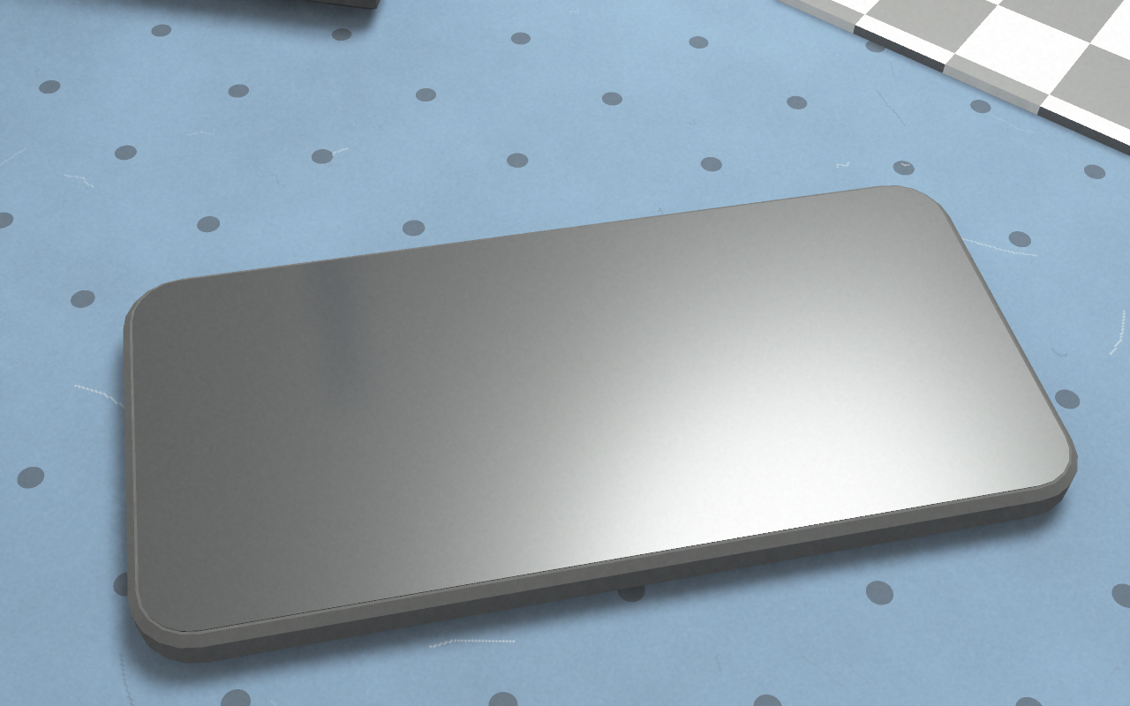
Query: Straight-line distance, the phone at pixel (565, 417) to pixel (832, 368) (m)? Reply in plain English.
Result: A string stretched from the phone at pixel (565, 417) to pixel (832, 368) would measure 0.050 m.
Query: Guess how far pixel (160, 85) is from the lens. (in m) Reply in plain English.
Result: Pixel (160, 85) sits 0.305 m from the camera.
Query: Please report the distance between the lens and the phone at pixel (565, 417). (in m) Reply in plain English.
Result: Along the camera's viewing axis, the phone at pixel (565, 417) is 0.239 m out.
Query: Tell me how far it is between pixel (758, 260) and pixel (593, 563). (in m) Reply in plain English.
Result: The 3D distance between pixel (758, 260) and pixel (593, 563) comes to 0.075 m.
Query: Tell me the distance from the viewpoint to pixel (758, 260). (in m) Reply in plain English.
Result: In camera coordinates, pixel (758, 260) has a depth of 0.265 m.
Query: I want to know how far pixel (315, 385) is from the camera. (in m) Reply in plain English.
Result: The estimated depth of pixel (315, 385) from the camera is 0.242 m.
